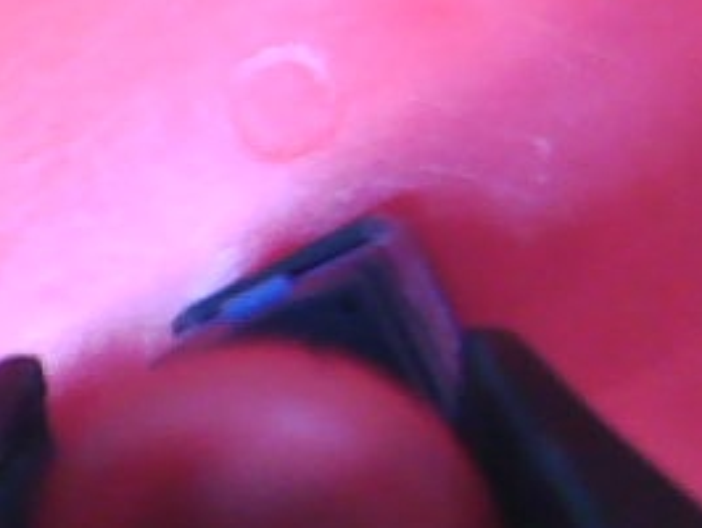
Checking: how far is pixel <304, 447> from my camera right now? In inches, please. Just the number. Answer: 3.7
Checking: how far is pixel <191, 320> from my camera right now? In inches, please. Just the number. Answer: 7.0
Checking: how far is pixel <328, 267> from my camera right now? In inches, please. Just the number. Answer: 6.4
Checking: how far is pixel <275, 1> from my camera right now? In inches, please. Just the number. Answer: 7.0
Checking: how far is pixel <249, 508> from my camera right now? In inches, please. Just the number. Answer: 3.7
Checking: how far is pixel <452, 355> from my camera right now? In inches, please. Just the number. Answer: 6.3
